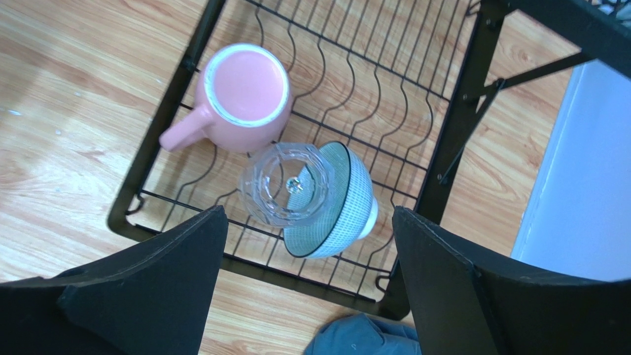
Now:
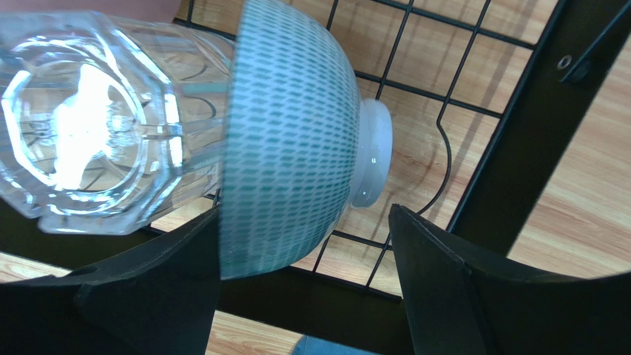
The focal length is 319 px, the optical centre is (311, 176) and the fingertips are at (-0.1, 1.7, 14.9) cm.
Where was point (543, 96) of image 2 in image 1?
[433, 189]
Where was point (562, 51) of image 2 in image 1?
[437, 172]
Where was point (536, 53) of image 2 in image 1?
[428, 172]
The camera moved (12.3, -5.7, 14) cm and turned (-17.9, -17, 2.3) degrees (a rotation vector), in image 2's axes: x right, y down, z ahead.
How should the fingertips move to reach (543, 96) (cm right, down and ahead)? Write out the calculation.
In image 1: (433, 189)
Lens distortion: small, but the shift is too small to rely on once the turn is undone
Depth: about 14.7 cm
Right of the camera: about 10.9 cm
Down from the camera: about -3.7 cm
From the fingertips = (right, down, depth) - fingertips = (10.9, -3.7, 14.7) - (-0.1, 1.7, 14.9) = (11.0, -5.4, -0.2) cm
If I closed now, would that point be between the fingertips? no
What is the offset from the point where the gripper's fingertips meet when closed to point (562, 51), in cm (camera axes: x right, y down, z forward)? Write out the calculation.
In image 1: (437, 172)
Lens distortion: small
With the camera's turn undone = (437, 172) rotated by (17.9, 17, -2.3) degrees = (577, 47)
Parallax in x = 577 - 562 = 15 px
Pixels from centre = 577 - 311 = 266 px
Depth = (focal length * move right - pixels from centre * move ahead) / parallax = (319 * 12.3 - 266 * 14) / 15 = (3923.7 - 3724) / 15 = 199.7 / 15 = 13.3 cm
Right of the camera: about 10.6 cm
Down from the camera: about -5.3 cm
From the fingertips = (right, down, depth) - fingertips = (10.6, -5.3, 13.3) - (-0.1, 1.7, 14.9) = (10.7, -7.0, -1.6) cm
If I closed now, would that point be between the fingertips? no
